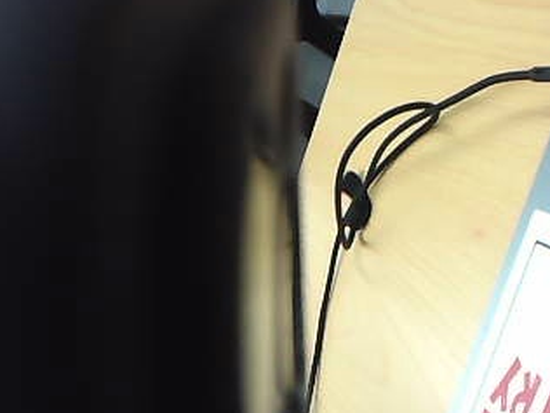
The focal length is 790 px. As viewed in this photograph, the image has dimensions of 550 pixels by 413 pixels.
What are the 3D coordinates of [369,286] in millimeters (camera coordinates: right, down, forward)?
(50, 43, 417)

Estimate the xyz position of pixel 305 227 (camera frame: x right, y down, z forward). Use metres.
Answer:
(0.022, 0.015, 0.570)

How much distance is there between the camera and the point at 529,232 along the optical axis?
241mm

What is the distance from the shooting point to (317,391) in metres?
0.451

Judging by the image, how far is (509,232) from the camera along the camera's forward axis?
0.293 m

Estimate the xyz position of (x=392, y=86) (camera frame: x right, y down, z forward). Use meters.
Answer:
(0.070, -0.071, 0.472)

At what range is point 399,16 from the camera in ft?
1.633

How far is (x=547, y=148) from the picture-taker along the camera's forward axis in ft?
0.802

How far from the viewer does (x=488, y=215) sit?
31.2cm

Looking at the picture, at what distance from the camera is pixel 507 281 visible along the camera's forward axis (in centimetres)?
24.5

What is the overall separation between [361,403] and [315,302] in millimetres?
124

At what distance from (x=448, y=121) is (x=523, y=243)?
0.145 metres

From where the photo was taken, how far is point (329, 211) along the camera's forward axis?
0.524m

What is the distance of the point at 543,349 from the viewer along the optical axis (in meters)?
0.216
